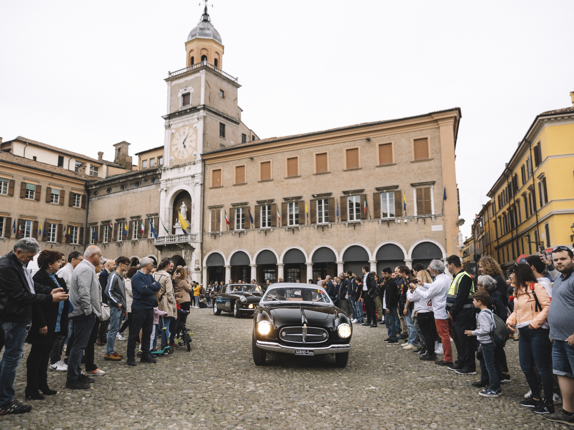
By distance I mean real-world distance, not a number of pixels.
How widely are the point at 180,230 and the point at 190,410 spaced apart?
31.8 m

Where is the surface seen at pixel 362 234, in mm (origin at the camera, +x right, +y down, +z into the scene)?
(5017, 1307, 28093)

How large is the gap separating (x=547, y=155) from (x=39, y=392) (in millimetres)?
32235

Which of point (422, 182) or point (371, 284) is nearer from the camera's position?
point (371, 284)

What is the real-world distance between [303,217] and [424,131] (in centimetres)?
998

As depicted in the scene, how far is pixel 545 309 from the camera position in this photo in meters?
5.15

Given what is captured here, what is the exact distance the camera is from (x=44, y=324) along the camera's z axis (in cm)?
517

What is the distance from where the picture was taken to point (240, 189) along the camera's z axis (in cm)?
3334

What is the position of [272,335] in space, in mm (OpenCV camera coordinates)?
(-259, 2150, 7484)

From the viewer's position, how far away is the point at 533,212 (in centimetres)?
3344

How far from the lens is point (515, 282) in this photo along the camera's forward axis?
18.6ft

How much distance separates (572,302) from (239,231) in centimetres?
2881

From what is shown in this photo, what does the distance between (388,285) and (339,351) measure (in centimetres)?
396

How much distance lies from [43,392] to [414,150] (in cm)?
2610

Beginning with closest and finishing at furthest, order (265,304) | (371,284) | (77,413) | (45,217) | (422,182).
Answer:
1. (77,413)
2. (265,304)
3. (371,284)
4. (422,182)
5. (45,217)

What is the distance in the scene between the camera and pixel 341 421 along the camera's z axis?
4.88 meters

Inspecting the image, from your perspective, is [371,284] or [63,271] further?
[371,284]

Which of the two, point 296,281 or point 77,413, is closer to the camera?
point 77,413

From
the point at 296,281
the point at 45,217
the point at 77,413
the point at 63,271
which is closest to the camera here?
the point at 77,413

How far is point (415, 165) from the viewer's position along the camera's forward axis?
27658 millimetres

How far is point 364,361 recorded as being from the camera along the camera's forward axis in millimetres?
8368

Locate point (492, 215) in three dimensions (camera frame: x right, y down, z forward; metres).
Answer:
(27.11, 0.02, 56.20)

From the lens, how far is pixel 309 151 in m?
31.1
